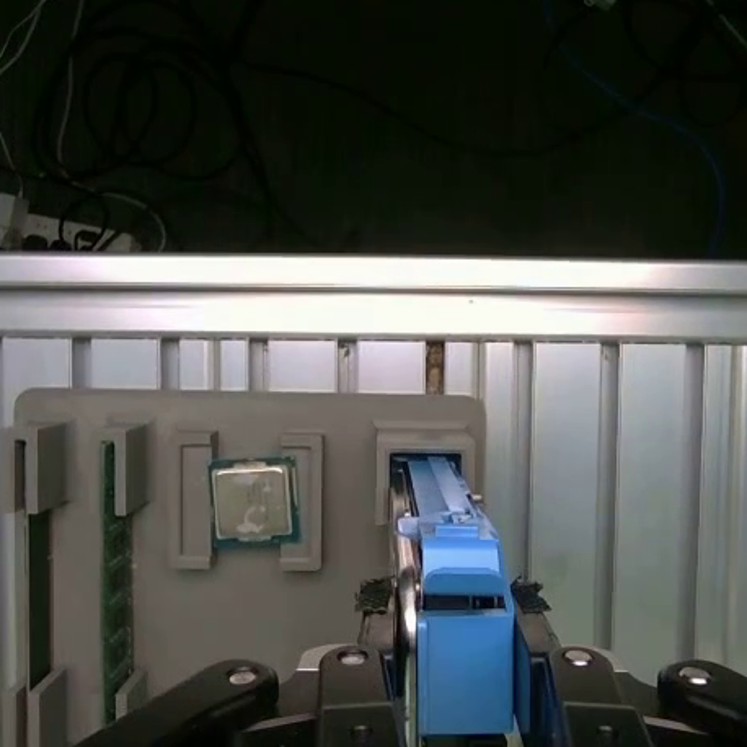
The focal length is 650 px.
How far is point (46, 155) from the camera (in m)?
1.09
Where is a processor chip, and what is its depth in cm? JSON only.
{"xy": [251, 491], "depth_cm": 27.2}
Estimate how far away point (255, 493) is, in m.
0.27
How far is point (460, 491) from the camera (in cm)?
18.8
